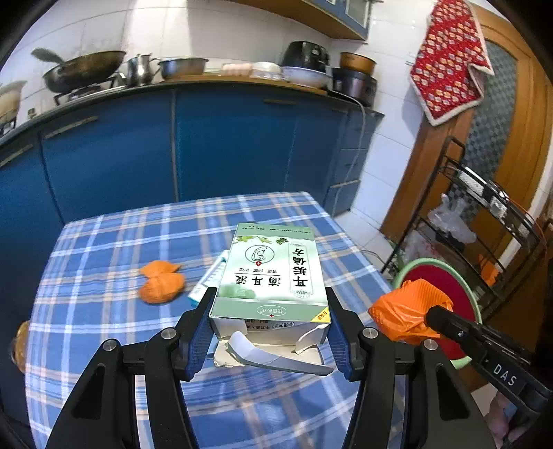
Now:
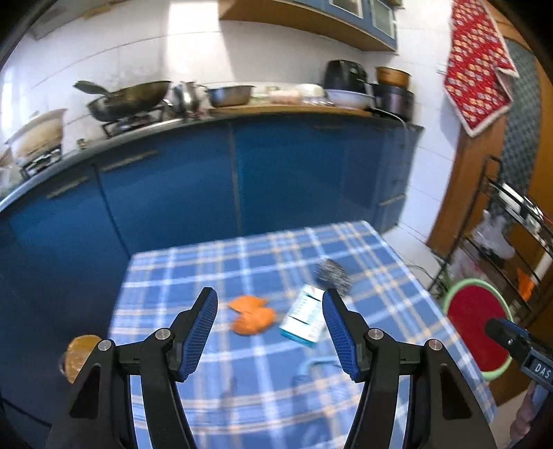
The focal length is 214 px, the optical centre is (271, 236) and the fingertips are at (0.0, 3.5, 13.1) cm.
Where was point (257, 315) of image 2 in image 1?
[164, 280]
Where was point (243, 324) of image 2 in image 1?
[149, 290]
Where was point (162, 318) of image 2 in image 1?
[78, 286]
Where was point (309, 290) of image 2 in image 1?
[225, 255]
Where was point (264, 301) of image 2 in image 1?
[176, 266]
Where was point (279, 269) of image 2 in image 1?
[200, 235]
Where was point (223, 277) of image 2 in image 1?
[141, 242]
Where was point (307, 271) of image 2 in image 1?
[230, 237]
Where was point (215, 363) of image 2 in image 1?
[120, 335]
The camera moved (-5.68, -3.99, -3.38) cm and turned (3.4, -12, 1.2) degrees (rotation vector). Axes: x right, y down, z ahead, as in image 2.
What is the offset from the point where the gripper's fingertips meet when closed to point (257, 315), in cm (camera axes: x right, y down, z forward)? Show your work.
Match in image 1: (164, 280)
Lens distortion: too large to triangulate
Depth ≈ 28.1 cm
Right of the camera ≈ -2.0 cm
Down from the camera ≈ 10.9 cm
From the fingertips = (right, down, depth) - fingertips = (-2.0, 10.9, 28.1) - (0.0, 3.5, 13.1) = (-2.0, 7.4, 15.0) cm
Between the fingers? no
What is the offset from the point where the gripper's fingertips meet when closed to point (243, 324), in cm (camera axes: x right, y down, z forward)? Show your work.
Match in image 1: (149, 290)
Lens distortion: too large to triangulate
Depth ≈ 27.1 cm
Right of the camera ≈ -3.8 cm
Down from the camera ≈ 12.0 cm
From the fingertips = (right, down, depth) - fingertips = (-3.8, 12.0, 27.1) - (0.0, 3.5, 13.1) = (-3.8, 8.5, 14.0) cm
Between the fingers? no
